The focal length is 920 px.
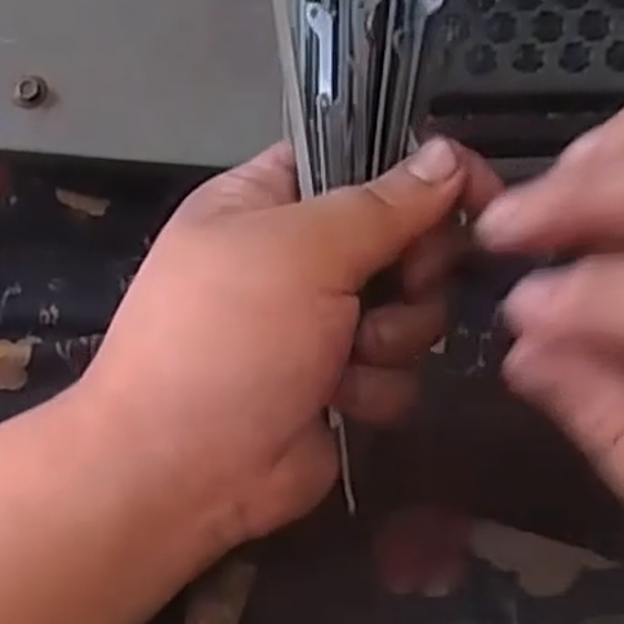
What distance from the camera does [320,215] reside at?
0.234 m

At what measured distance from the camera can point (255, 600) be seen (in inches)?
9.88

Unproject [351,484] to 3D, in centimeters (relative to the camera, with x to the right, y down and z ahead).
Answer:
(1.0, 5.0, 27.0)

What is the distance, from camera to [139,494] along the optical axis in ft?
0.706

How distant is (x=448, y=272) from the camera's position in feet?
0.864

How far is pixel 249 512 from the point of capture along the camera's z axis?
0.779 feet

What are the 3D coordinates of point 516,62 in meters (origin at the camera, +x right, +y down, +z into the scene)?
(0.053, -0.067, 0.261)

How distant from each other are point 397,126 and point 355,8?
0.108 feet

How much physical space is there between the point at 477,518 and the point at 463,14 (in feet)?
0.447

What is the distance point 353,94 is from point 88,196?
18.5 cm

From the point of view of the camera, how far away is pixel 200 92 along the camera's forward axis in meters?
0.360

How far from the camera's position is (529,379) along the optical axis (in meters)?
0.213

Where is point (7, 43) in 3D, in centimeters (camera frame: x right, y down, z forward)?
(-12.3, -10.9, 36.0)

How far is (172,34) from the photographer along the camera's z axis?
0.363 metres

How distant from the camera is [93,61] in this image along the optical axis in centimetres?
36.2
